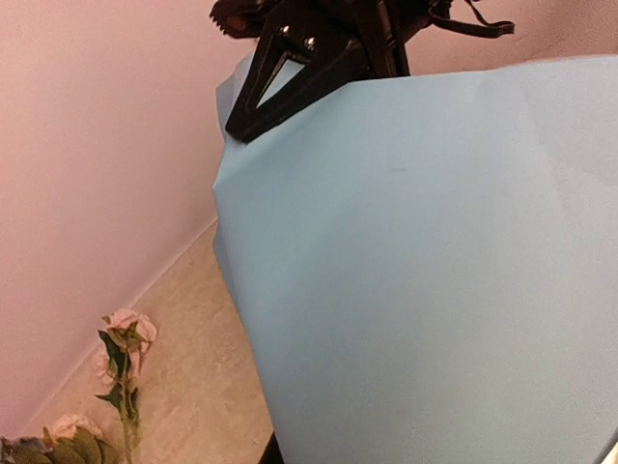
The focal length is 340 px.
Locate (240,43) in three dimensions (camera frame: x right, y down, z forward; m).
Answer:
(-0.160, -0.440, 0.700)

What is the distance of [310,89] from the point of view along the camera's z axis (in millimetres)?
158

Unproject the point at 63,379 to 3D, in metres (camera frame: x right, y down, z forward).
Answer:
(-0.475, 0.282, 0.494)

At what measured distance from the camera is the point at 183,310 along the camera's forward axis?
491mm

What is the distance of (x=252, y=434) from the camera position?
28.9cm

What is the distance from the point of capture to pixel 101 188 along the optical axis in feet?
1.763

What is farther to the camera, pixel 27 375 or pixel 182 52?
pixel 182 52

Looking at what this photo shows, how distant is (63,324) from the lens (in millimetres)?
499

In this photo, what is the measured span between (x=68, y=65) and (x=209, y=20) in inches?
12.79

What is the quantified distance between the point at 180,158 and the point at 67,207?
247mm

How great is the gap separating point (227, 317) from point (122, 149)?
1.230 ft

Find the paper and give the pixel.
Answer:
(435, 290)

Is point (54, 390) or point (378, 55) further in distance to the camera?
point (54, 390)

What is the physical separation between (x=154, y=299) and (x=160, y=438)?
0.283 m

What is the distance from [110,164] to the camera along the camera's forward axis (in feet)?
1.780

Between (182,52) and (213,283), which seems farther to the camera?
(182,52)

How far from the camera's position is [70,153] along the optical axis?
1.590 feet

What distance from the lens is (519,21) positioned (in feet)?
1.311
